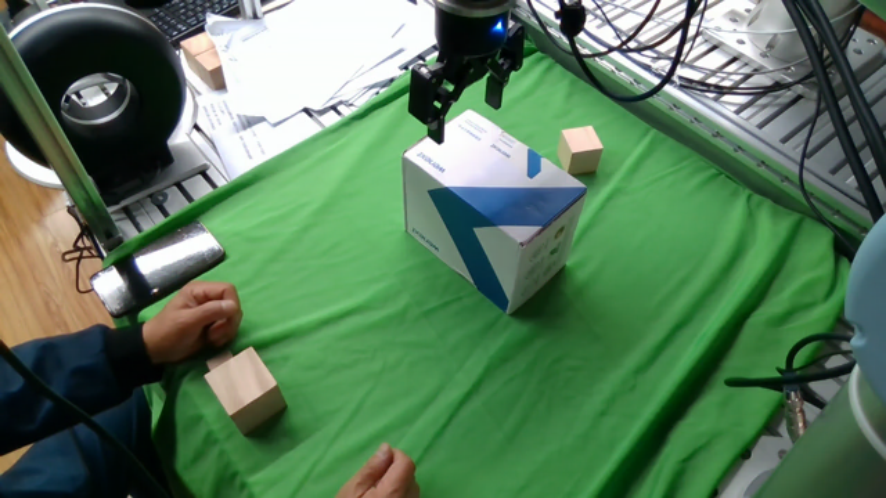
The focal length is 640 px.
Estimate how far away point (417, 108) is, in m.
0.676
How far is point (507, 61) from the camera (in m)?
0.731
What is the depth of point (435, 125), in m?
0.703
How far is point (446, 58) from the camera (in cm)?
64.7
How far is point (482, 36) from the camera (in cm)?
62.0
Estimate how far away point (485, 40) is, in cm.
62.4
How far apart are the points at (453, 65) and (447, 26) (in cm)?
4.3
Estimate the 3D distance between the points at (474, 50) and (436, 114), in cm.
8.3
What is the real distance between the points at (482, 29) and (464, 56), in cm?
4.6
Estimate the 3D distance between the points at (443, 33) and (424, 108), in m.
0.077
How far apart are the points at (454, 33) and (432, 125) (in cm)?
11.0
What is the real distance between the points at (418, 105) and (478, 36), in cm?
9.9
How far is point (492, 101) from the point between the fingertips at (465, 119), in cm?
4.2
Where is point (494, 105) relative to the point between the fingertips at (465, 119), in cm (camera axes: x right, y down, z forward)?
3.5, -1.9, 1.4
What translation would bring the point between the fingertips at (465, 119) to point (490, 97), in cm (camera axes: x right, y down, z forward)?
3.0, -2.9, 1.2
